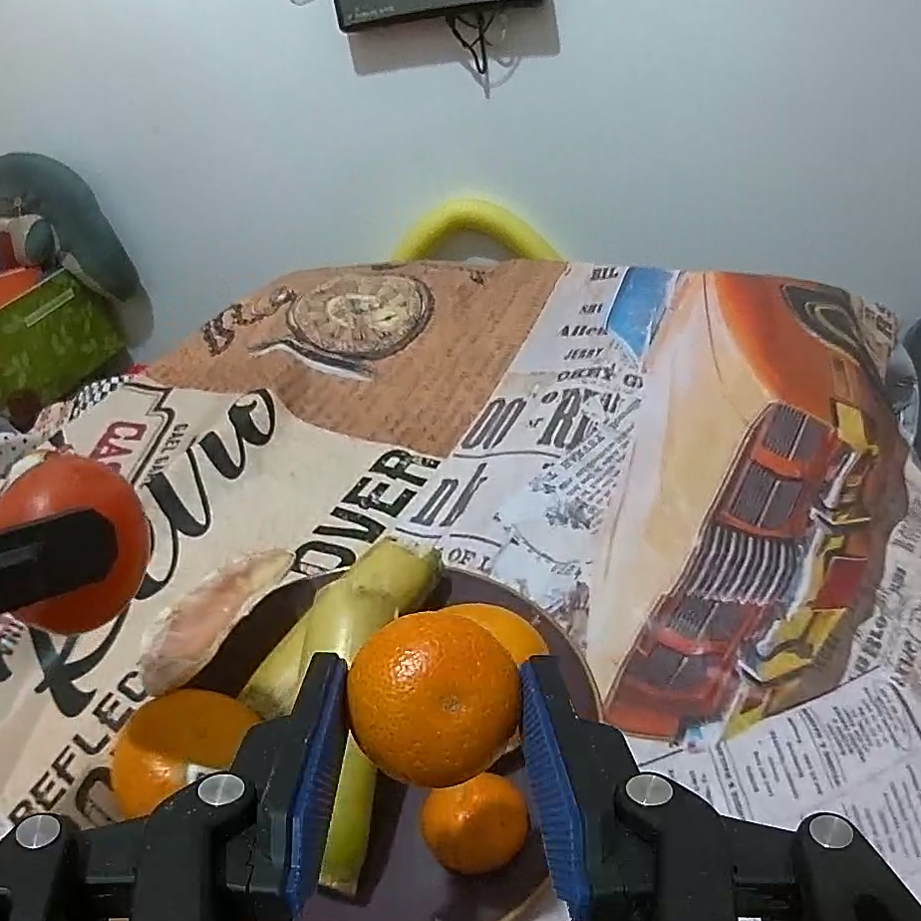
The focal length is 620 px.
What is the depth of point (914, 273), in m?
0.950
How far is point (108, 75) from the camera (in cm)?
105.1
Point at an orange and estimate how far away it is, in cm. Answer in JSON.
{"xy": [432, 690], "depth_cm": 10.5}
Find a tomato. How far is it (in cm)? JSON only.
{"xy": [66, 482], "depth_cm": 13.9}
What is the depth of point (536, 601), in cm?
29.7
